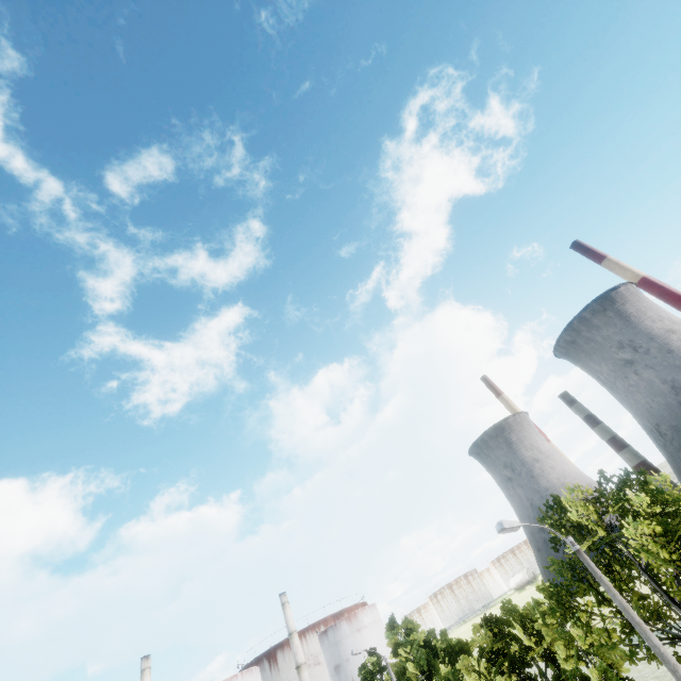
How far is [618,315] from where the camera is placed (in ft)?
256

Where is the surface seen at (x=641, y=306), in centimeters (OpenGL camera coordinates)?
(6847, 764, -7756)

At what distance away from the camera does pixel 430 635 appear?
3706 centimetres

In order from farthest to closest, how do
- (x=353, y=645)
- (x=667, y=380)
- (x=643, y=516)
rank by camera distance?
(x=667, y=380) > (x=353, y=645) > (x=643, y=516)

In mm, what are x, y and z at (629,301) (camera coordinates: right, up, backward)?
(66814, 8982, -78750)

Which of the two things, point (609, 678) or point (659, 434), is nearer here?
point (609, 678)

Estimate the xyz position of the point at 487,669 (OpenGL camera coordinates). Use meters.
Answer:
(10.37, -23.17, -23.95)

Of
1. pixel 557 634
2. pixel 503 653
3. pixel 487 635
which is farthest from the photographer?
pixel 487 635

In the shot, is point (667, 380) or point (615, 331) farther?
point (615, 331)

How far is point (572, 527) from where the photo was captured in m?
16.7

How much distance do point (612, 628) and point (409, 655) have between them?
22.4 meters

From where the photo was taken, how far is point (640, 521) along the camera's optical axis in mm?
13555

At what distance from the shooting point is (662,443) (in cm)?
7106

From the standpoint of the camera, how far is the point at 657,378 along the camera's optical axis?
70438 mm

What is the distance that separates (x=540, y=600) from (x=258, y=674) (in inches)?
2523

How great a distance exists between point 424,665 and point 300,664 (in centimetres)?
4485

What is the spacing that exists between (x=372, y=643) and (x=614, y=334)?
81978 millimetres

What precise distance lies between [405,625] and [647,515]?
1048 inches

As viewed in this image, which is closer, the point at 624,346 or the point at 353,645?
the point at 353,645

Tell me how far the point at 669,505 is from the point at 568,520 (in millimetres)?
4044

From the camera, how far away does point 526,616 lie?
23047 mm

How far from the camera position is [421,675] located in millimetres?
29328

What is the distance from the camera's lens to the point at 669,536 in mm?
14328
